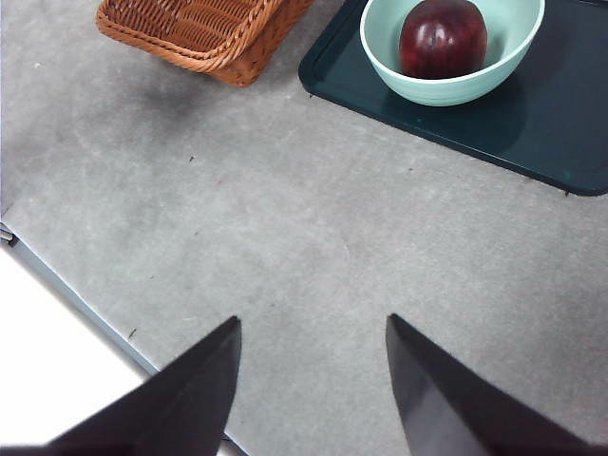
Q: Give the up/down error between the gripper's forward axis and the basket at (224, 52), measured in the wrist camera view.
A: 7.7 cm up.
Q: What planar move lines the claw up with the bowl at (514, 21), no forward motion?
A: 14.2 cm right, 9.7 cm up.
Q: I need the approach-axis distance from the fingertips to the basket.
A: 26.2 cm.
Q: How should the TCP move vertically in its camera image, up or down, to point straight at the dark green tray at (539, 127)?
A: Up.
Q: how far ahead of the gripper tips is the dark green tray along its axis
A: 20.1 cm.
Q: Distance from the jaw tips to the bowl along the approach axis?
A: 22.9 cm.
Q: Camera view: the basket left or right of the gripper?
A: Left.
